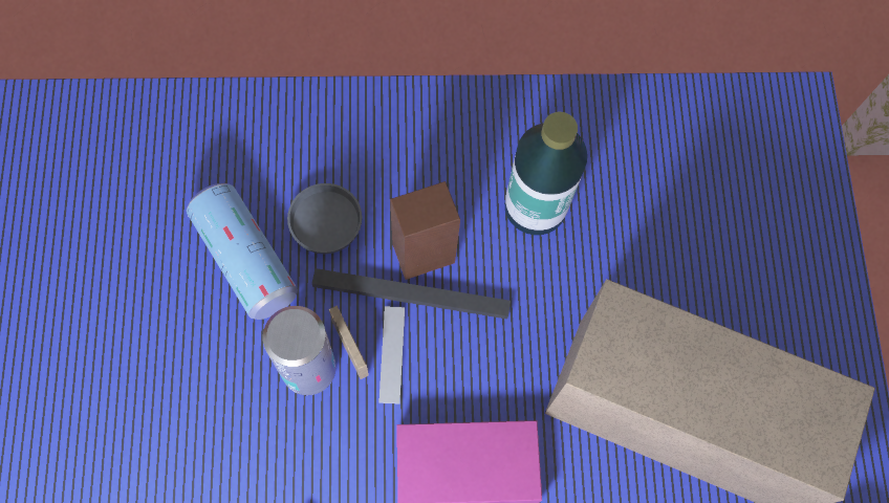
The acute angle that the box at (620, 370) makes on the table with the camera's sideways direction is 23°.
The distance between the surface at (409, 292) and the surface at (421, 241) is 9.1 cm.
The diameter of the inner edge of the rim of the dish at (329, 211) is 7.0 cm.
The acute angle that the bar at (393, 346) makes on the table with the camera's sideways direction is 88°.
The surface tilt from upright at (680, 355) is 90°.
